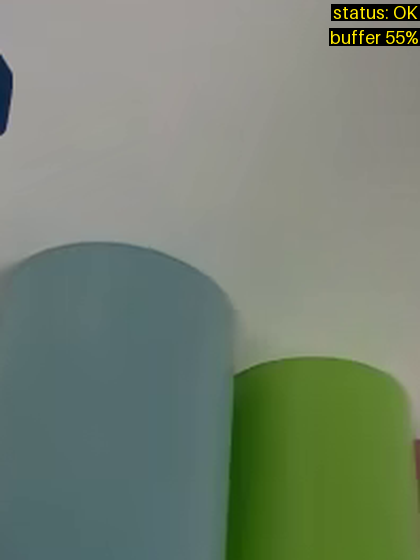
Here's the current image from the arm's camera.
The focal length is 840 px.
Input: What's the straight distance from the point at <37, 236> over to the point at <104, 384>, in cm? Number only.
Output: 11.1
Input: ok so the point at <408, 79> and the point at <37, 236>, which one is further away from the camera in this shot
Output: point at <37, 236>
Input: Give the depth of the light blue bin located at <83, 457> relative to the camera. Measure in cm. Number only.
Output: 41.9
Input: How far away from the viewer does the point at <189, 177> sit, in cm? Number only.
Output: 45.8
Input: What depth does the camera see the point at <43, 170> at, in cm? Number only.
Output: 46.5
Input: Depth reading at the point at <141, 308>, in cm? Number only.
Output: 48.2
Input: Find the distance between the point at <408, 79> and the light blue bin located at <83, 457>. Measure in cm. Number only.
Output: 24.1
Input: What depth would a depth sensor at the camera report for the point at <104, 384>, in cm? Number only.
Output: 44.7
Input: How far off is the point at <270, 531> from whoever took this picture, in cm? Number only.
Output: 51.0
